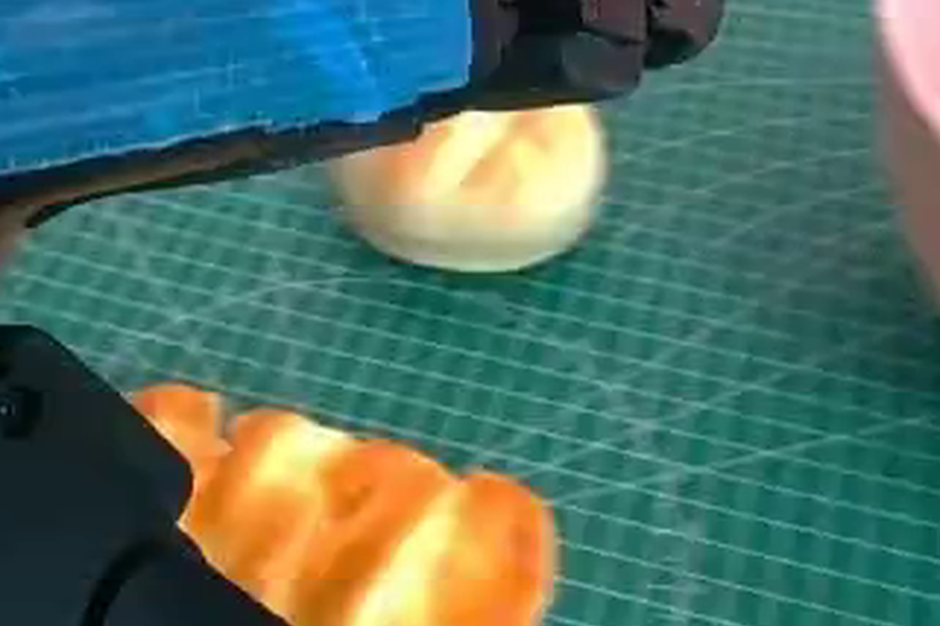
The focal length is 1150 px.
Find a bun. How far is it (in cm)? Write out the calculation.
Position in the image: (467, 188)
Edge pixels: (334, 202), (605, 184)
Size in the image = √((605 − 334)² + (202 − 184)²) = 272 px
Real size ≈ 7.9 cm
Distance from the camera = focal length × real size ÷ size in the image = 1150 × 7.9 ÷ 272 = 33.4 cm
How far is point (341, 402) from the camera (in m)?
0.306
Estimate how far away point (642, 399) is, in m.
0.304
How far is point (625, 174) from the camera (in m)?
0.358
